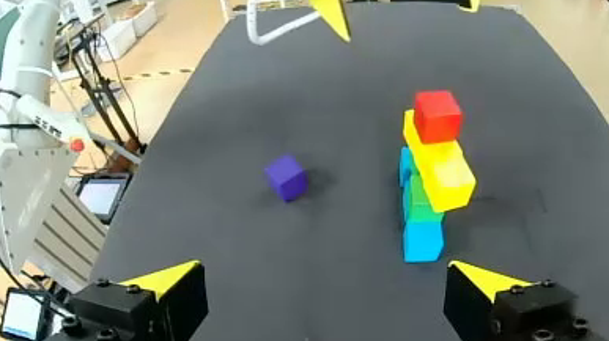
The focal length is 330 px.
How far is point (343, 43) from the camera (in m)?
0.57
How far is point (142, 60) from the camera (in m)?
2.27
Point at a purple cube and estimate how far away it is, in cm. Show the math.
Position in the image: (288, 176)
Opposite edges: (274, 160), (300, 195)
Apparent size = √((300 - 274)² + (195 - 160)²) = 44 px
True size ≈ 4.6 cm
Depth = focal length · true size / apparent size = 330 · 4.6 / 44 = 34.5 cm
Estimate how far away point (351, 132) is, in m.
0.41
